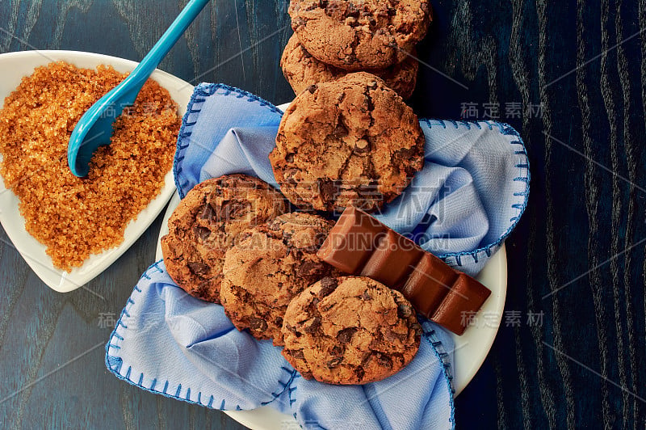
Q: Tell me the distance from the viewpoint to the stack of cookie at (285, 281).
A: 34 centimetres
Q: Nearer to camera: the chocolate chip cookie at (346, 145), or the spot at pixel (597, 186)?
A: the chocolate chip cookie at (346, 145)
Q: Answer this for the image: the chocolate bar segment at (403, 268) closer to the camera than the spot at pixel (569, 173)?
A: yes
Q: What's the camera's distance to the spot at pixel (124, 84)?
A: 39 centimetres
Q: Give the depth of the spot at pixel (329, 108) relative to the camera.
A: 33 centimetres
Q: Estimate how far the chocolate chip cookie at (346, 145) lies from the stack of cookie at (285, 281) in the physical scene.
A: 7 centimetres
